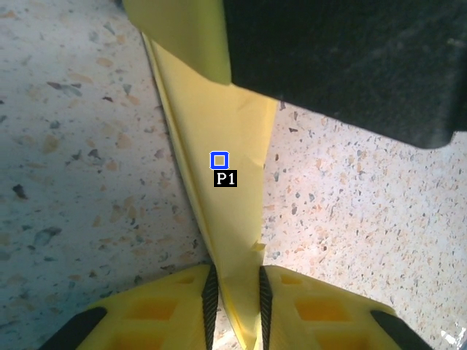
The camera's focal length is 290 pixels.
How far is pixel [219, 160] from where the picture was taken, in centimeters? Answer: Roughly 8.6 cm from the viewpoint.
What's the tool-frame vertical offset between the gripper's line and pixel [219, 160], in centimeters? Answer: 3.7 cm up.
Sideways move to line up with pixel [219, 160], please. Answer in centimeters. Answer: Just about 0.6 cm left.
